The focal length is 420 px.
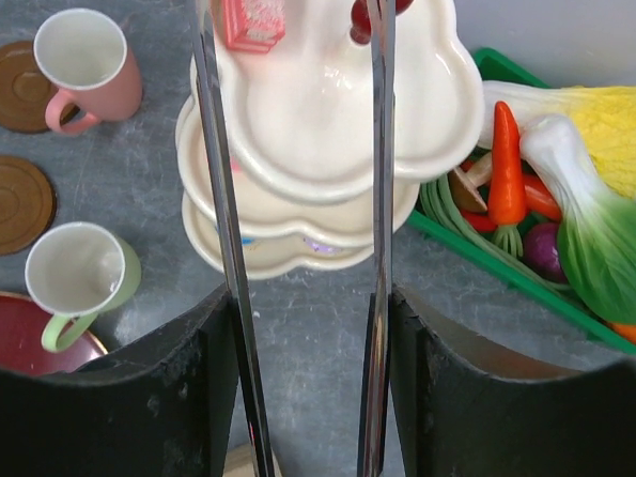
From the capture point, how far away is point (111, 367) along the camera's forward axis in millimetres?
74

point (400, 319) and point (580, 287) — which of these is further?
point (580, 287)

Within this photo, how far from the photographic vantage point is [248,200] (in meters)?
0.36

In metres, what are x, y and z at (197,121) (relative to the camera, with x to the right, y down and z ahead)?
(-0.103, -0.100, 0.355)

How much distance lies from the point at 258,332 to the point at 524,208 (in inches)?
13.19

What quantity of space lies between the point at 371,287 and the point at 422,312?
1.326 feet

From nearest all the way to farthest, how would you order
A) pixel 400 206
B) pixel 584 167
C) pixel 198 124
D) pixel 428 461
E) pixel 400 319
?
1. pixel 428 461
2. pixel 400 319
3. pixel 198 124
4. pixel 400 206
5. pixel 584 167

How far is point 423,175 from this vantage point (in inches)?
10.56

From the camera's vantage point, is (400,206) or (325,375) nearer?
(400,206)

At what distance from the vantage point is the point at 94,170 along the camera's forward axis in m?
0.48

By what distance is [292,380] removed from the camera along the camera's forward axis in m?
0.48

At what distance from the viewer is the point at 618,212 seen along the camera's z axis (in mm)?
415

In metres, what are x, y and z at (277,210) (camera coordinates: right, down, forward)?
(-0.035, -0.025, 0.362)

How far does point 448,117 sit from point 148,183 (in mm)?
348

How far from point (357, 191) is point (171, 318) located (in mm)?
305

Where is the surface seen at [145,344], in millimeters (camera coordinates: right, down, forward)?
(-36, 22, 87)

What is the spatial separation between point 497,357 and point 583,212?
0.42 metres

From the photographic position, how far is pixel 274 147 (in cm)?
25.0

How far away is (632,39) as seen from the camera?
434 millimetres

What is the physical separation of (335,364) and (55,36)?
1.454ft

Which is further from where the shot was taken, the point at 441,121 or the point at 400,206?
the point at 400,206

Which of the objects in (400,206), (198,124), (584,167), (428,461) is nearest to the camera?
(428,461)

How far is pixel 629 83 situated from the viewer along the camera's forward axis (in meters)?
0.50
